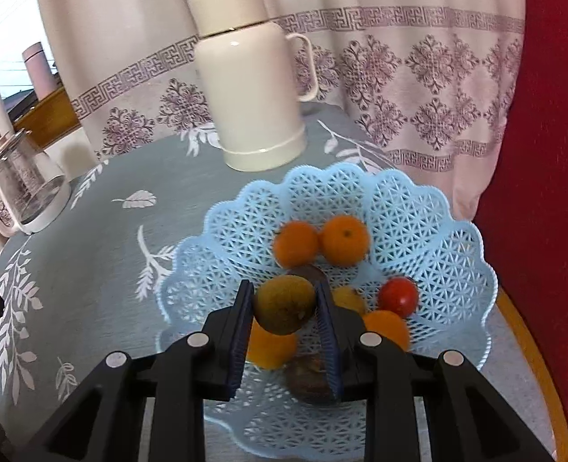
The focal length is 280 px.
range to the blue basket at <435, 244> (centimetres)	18.1
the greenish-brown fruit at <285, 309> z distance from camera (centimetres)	11.1
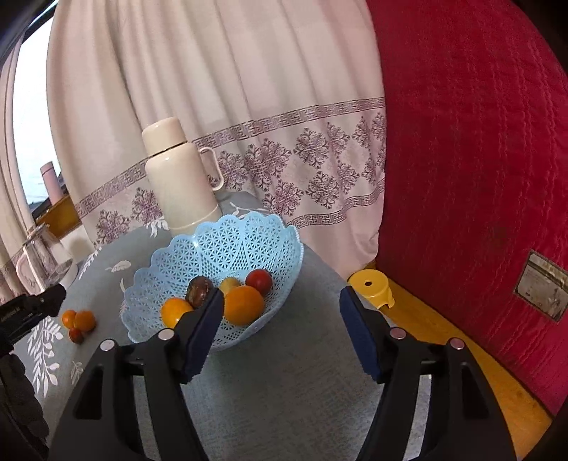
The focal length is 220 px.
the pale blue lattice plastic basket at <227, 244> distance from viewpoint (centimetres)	30.8
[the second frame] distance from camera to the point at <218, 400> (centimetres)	13.4
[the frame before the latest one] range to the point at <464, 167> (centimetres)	73.4
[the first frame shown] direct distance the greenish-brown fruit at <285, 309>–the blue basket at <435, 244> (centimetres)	13.3
